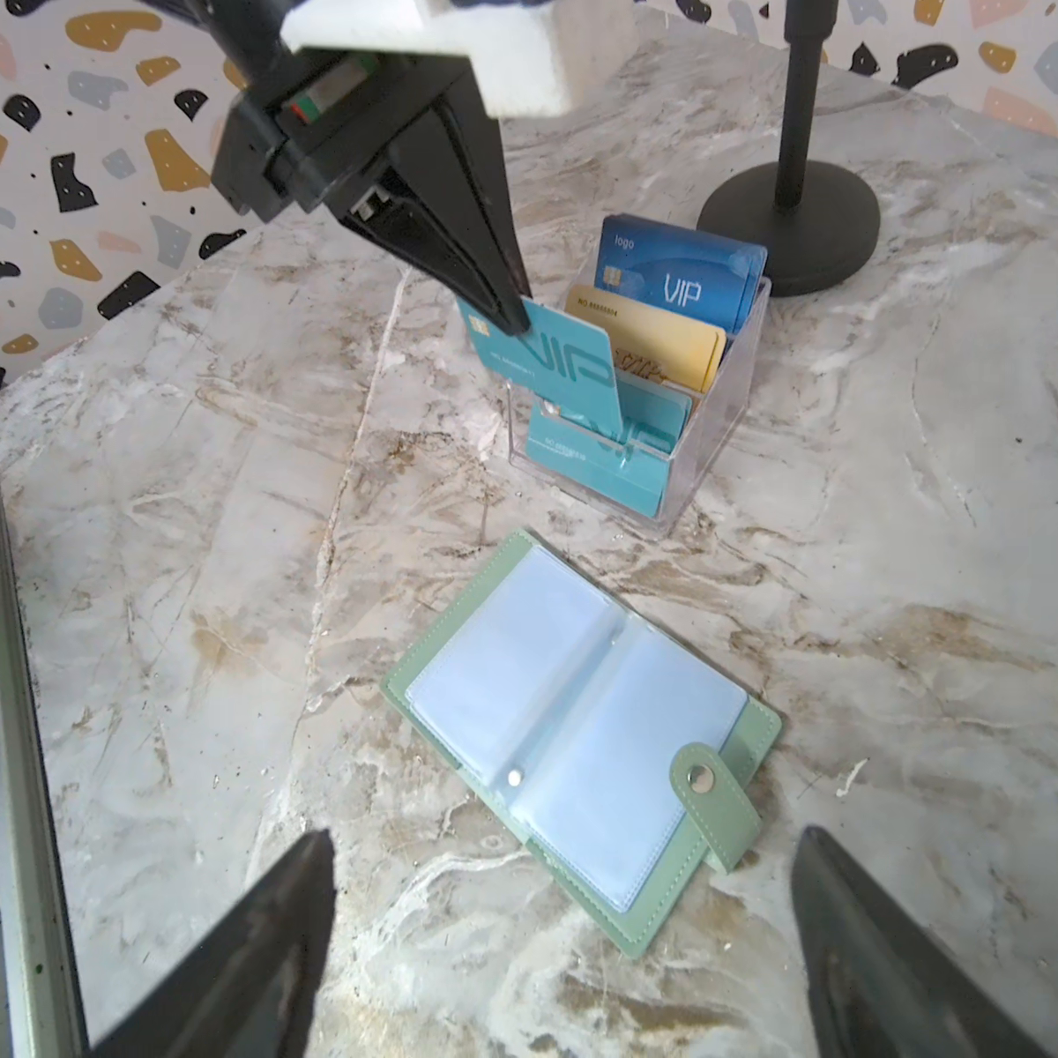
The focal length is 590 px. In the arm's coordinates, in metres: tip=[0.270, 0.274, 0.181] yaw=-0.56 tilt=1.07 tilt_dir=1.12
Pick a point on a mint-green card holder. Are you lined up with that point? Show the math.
Mint-green card holder: pixel (709, 773)
Going straight down, the gripper lands at: (642, 912)
Error right in the image ≈ 0.031 m
Error up in the image ≈ 0.039 m
Image right, in the arm's axes = (cos(yaw), sin(yaw)) = (cos(-0.56), sin(-0.56)) = (0.847, -0.531)
Image up, in the arm's axes = (-sin(yaw), cos(yaw)) = (0.531, 0.847)
Move = error right × image right + error up × image up = 0.031 × (0.847, -0.531) + 0.039 × (0.531, 0.847) = (0.047, 0.017) m
Goal = tip + move = (0.270, 0.274) + (0.047, 0.017) = (0.317, 0.291) m
Length of the move = √(0.047² + 0.017²) = 0.050 m
Lined up (within 0.02 m)? 0.050 ≥ 0.02, so no
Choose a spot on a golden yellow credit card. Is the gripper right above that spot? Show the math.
Golden yellow credit card: pixel (667, 346)
Going straight down, the gripper lands at: (642, 912)
Error right in the image ≈ 0.036 m
Error up in the image ≈ 0.222 m
Image right, in the arm's axes = (cos(yaw), sin(yaw)) = (cos(-0.56), sin(-0.56)) = (0.847, -0.531)
Image up, in the arm's axes = (-sin(yaw), cos(yaw)) = (0.531, 0.847)
Move = error right × image right + error up × image up = 0.036 × (0.847, -0.531) + 0.222 × (0.531, 0.847) = (0.148, 0.169) m
Goal = tip + move = (0.270, 0.274) + (0.148, 0.169) = (0.418, 0.443) m
Length of the move = √(0.148² + 0.169²) = 0.225 m
Lined up (within 0.02 m)? 0.225 ≥ 0.02, so no
